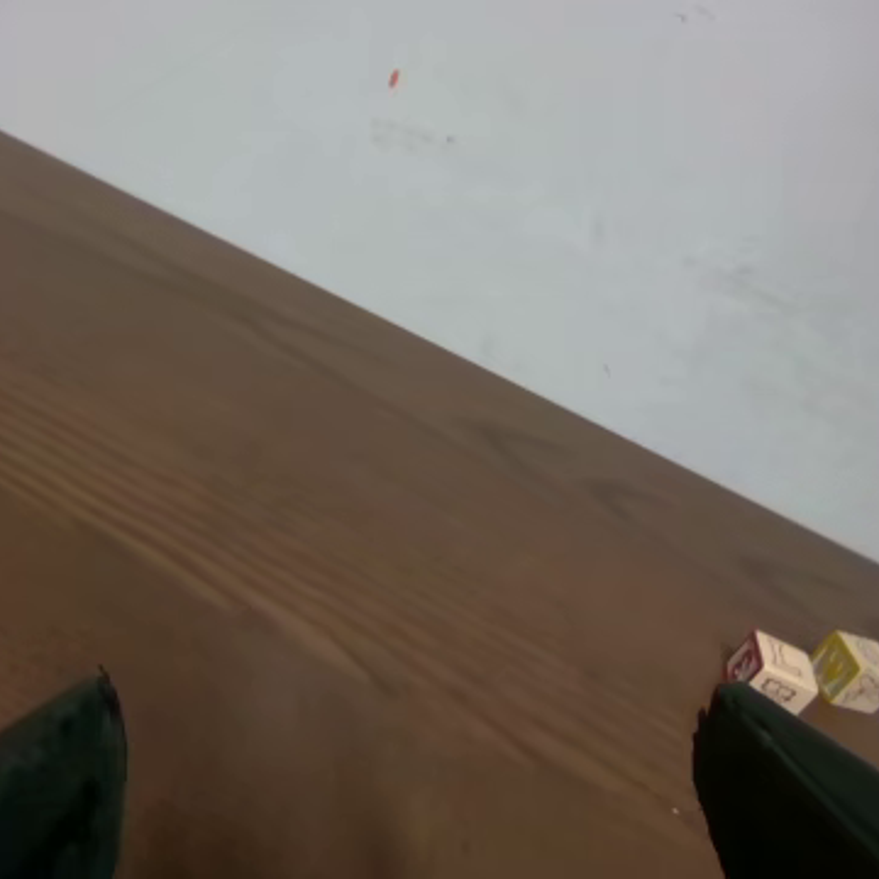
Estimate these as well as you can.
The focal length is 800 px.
Operator: How far must the fingertips go to be at the yellow-sided cube @ [860, 680]? Tell me briefly.
Robot: Approximately 16.2 inches.
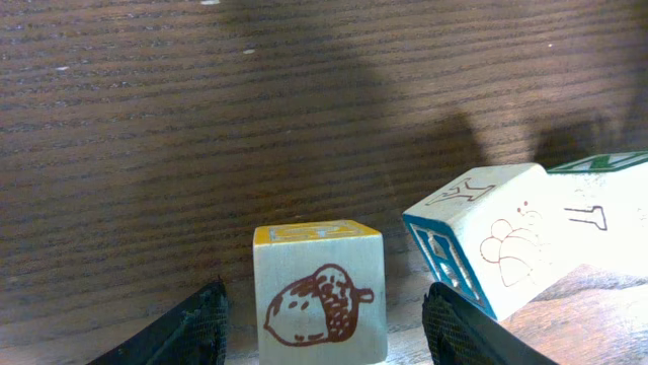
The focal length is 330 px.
Operator: How far must the fingertips go to be at the yellow-sided cube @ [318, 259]? Tell me briefly.
Robot: Approximately 1.1 inches.
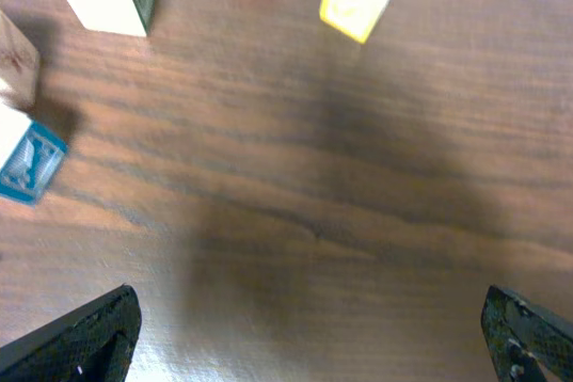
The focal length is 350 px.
Operator: How far must the fingertips go to be at the yellow cube? Tell me briefly.
Robot: Approximately 6.3 inches.
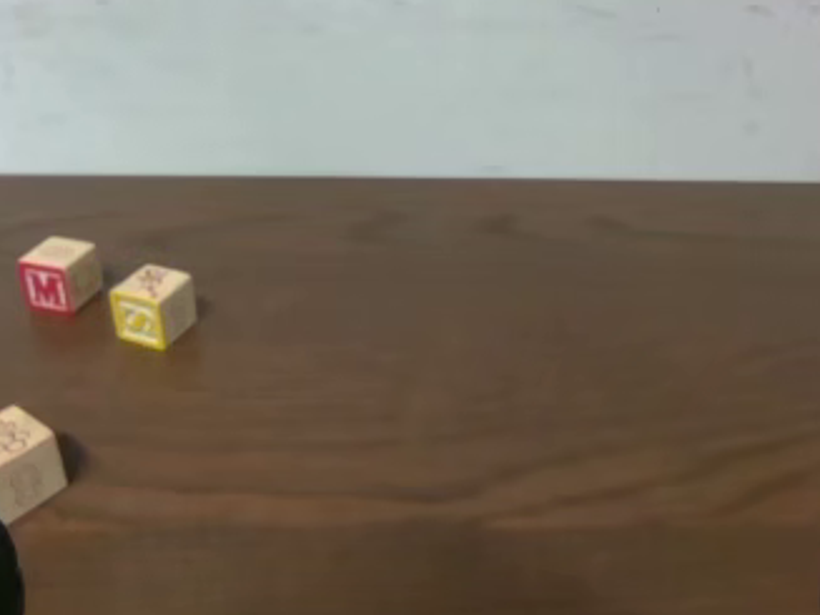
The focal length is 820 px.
Operator: How far must the fingertips go to be at the yellow cube @ [151, 297]? Tell me briefly.
Robot: Approximately 13.3 inches.
